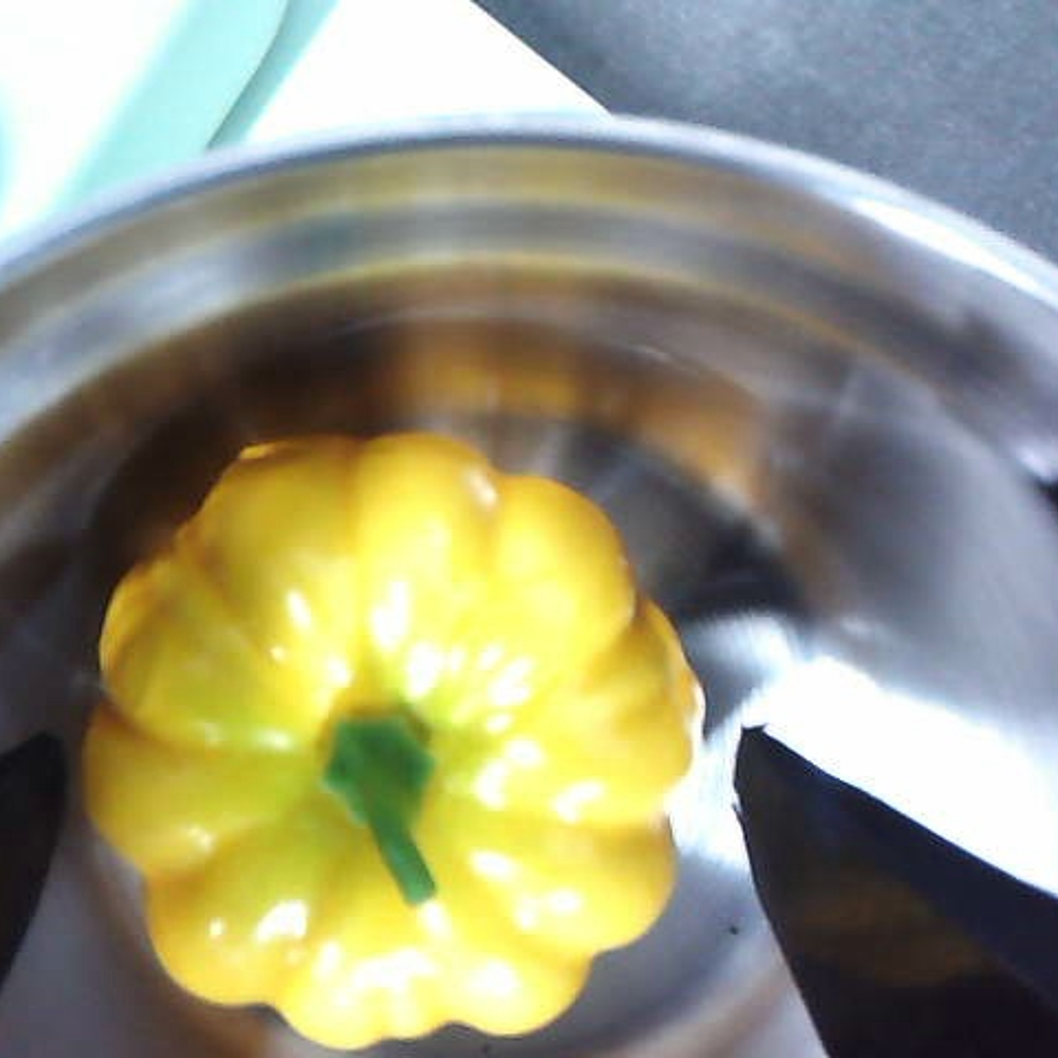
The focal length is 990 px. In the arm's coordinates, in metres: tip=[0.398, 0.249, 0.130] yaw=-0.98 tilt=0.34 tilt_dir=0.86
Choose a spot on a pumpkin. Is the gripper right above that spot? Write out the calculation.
Pumpkin: at (391, 882)
Where the gripper would land: (406, 764)
Gap right in the image ≈ -0.001 m
Gap up in the image ≈ -0.012 m
Image right, in the arm's axes = (cos(yaw), sin(yaw)) = (cos(-0.98), sin(-0.98)) = (0.557, -0.830)
Image up, in the arm's axes = (-sin(yaw), cos(yaw)) = (0.830, 0.557)
Move = gap right × image right + gap up × image up = -0.001 × (0.557, -0.830) + (-0.012) × (0.830, 0.557) = (-0.011, -0.006) m
Target = tip + move = (0.398, 0.249) + (-0.011, -0.006) = (0.387, 0.243) m
Length of the move = √((-0.011)² + (-0.006)²) = 0.013 m
Lined up (within 0.02 m)? 0.013 < 0.02, so yes
